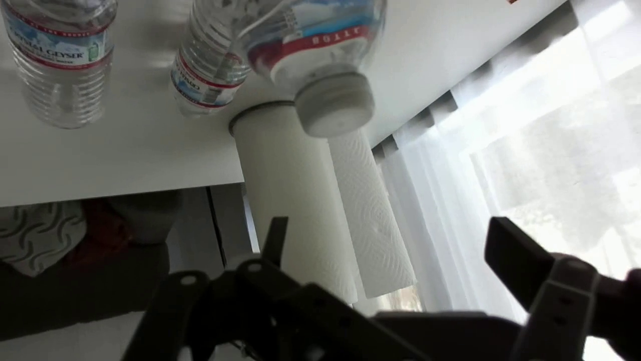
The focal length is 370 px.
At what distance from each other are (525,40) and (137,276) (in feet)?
5.230

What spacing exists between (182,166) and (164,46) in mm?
336

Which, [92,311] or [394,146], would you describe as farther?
[92,311]

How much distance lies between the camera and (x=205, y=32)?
0.945 feet

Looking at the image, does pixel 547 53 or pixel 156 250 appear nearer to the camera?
pixel 547 53

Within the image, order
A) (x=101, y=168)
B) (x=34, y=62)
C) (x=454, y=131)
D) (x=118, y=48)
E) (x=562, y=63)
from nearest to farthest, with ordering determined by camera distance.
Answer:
(x=34, y=62) < (x=118, y=48) < (x=562, y=63) < (x=101, y=168) < (x=454, y=131)

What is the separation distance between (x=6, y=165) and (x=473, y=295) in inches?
30.55

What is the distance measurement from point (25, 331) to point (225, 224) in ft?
2.943

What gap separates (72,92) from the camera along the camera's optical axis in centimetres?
28.9

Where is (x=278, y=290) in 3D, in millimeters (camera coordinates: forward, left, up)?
(99, 12, -29)

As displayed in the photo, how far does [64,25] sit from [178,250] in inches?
70.41

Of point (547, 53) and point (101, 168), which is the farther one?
point (101, 168)

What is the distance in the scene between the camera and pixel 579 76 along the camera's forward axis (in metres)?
0.482

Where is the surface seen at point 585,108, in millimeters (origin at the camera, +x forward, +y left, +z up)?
(485, -346, 99)

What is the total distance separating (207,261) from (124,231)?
0.621 meters

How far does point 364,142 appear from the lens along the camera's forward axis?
475 mm

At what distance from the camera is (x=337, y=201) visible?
1.647ft

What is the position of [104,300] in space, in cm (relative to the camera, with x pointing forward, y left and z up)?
(150.2, 89.3, -47.7)

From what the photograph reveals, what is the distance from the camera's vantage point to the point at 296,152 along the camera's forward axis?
499mm

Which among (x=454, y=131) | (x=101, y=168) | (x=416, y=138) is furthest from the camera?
(x=416, y=138)

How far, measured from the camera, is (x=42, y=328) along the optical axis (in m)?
1.450

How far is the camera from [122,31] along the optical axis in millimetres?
326

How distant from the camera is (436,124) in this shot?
0.680 metres
